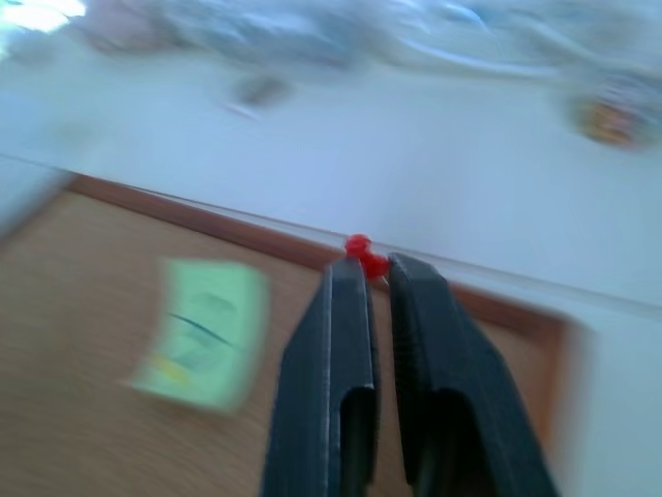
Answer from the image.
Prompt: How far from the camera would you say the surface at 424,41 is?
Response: ~0.376m

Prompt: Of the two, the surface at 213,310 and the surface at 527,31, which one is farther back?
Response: The surface at 527,31

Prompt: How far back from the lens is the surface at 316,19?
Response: ~0.414m

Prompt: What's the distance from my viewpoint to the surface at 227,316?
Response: ~0.236m

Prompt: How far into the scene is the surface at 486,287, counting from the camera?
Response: ~0.218m

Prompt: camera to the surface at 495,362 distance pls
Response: ~0.063m

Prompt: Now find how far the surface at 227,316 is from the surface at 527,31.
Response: ~0.338m

